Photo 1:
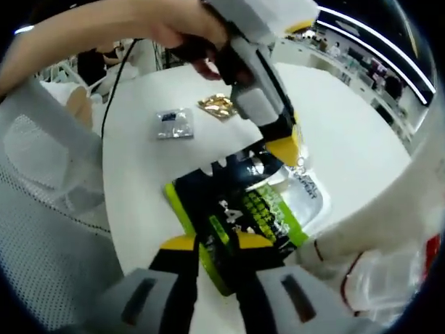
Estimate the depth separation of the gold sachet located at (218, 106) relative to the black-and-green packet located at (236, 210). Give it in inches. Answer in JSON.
{"value_in": 3.9}
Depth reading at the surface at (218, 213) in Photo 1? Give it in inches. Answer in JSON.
{"value_in": 5.3}
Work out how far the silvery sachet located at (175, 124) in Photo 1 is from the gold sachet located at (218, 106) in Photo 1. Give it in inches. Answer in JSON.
{"value_in": 3.1}
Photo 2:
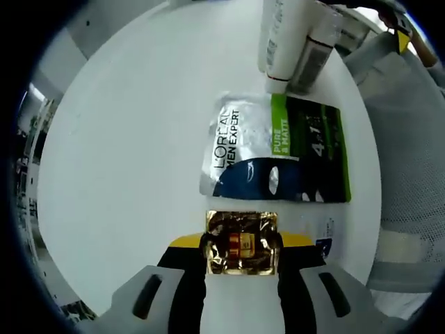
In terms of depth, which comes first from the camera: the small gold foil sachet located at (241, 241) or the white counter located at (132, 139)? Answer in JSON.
{"value": "small gold foil sachet"}
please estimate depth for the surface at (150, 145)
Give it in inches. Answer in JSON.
{"value_in": 5.7}
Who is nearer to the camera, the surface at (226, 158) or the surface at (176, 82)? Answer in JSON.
{"value": "surface at (226, 158)"}
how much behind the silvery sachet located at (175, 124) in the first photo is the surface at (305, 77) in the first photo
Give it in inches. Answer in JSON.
{"value_in": 9.1}
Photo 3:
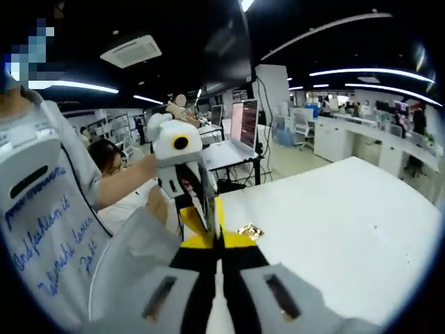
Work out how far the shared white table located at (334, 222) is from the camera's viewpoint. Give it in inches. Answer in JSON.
{"value_in": 13.4}
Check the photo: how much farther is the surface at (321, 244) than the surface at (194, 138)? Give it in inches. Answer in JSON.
{"value_in": 3.1}
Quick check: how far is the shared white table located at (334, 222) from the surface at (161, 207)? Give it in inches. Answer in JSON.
{"value_in": 31.0}
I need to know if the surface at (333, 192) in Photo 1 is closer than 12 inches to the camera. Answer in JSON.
{"value": true}
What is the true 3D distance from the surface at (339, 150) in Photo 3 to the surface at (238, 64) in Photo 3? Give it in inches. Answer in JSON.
{"value_in": 98.5}
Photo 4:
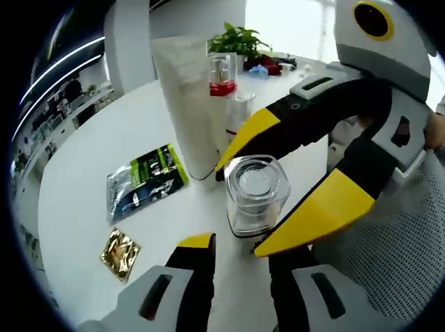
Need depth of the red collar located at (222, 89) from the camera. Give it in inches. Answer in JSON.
{"value_in": 5.6}
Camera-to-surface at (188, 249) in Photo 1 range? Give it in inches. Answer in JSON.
{"value_in": 3.2}
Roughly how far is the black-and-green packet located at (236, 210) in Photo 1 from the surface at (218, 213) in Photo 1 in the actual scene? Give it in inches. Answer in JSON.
{"value_in": 0.7}
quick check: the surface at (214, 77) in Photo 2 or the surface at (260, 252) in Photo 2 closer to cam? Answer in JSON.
{"value": "surface at (260, 252) in Photo 2"}
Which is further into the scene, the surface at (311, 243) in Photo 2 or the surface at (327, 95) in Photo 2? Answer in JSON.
{"value": "surface at (327, 95) in Photo 2"}
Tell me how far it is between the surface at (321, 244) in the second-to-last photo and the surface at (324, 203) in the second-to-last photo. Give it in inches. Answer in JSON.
{"value_in": 7.8}
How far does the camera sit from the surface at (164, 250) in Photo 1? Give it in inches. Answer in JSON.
{"value_in": 3.1}
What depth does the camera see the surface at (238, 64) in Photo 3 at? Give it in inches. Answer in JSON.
{"value_in": 16.0}
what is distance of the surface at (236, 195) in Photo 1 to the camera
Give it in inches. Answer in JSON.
{"value_in": 5.7}
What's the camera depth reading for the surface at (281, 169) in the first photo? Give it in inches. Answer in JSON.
{"value_in": 6.6}
